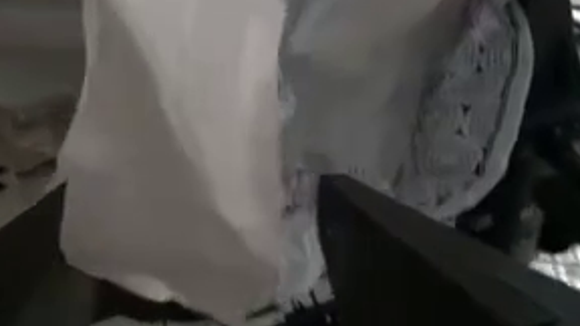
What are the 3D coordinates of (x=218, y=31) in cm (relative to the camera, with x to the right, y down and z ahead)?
(-1.3, -2.4, 11.5)

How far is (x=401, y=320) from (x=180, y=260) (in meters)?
0.041

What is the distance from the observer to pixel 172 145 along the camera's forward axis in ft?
0.353

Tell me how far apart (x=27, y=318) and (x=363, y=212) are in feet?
0.156

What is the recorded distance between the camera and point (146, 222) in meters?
0.109

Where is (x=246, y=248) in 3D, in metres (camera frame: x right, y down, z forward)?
(-0.008, 0.014, 0.112)

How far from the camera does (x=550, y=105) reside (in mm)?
329

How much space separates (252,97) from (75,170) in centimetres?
3.3

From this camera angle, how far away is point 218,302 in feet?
0.374

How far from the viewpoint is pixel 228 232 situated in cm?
11.1

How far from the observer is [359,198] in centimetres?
9.8

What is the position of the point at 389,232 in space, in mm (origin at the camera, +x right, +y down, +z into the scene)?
(12, 8, 87)

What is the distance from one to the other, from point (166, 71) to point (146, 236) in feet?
0.092

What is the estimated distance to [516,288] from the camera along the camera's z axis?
0.247ft

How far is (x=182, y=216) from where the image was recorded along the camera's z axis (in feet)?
0.359

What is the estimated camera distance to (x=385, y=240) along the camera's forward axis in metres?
0.087
